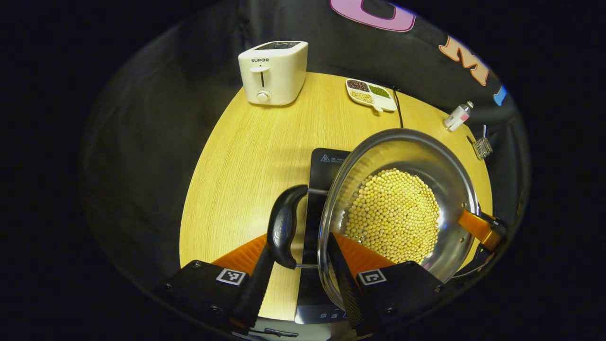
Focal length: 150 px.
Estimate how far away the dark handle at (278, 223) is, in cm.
12.2
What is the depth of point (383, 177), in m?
0.203
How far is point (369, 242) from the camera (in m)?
0.165
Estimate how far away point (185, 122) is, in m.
0.230
